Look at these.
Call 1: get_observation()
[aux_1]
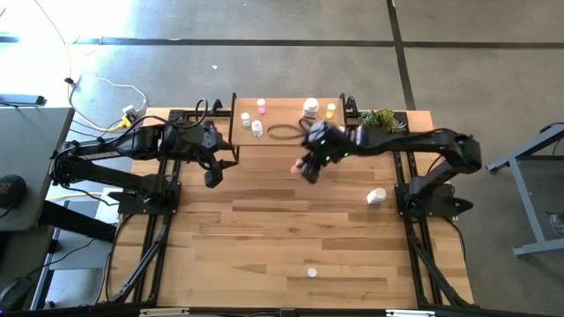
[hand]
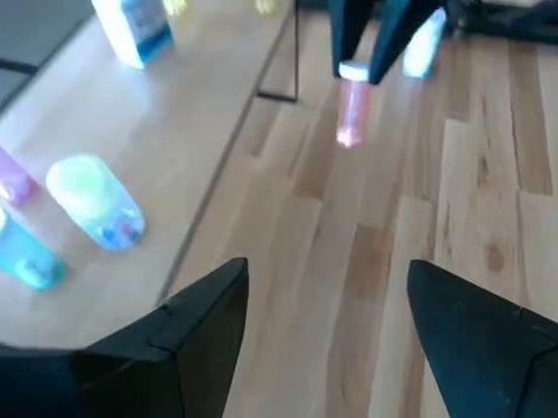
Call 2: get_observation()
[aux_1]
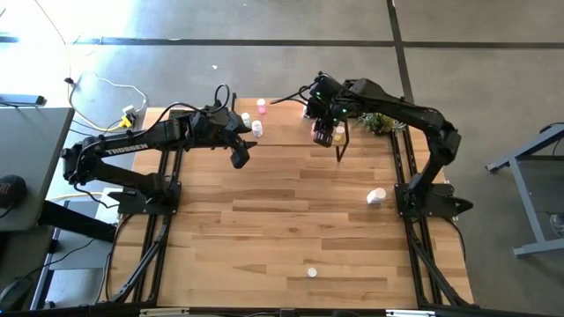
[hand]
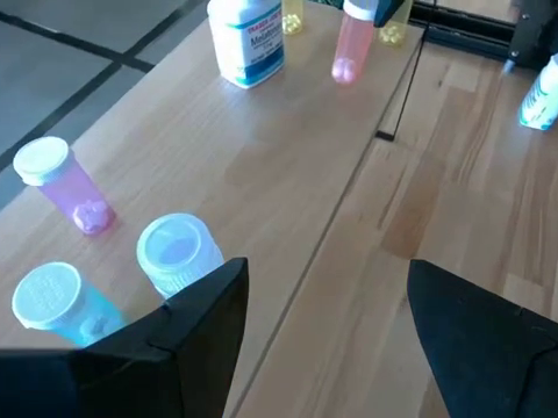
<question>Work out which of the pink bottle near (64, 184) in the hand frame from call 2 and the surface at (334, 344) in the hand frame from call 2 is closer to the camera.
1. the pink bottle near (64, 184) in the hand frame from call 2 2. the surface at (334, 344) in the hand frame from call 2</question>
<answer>1</answer>
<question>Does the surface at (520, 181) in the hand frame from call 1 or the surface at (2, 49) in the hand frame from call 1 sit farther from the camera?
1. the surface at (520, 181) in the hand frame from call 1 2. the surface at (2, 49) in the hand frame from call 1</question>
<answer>2</answer>
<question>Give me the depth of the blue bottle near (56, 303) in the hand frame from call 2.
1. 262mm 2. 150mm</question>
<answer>2</answer>
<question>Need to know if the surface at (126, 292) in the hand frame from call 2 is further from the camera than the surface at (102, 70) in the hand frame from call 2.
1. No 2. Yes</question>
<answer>1</answer>
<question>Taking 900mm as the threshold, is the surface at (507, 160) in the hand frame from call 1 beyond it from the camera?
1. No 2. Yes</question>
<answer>1</answer>
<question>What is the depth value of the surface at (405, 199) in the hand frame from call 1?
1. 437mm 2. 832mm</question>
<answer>1</answer>
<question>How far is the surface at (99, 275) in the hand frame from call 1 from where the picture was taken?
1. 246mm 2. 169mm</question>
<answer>1</answer>
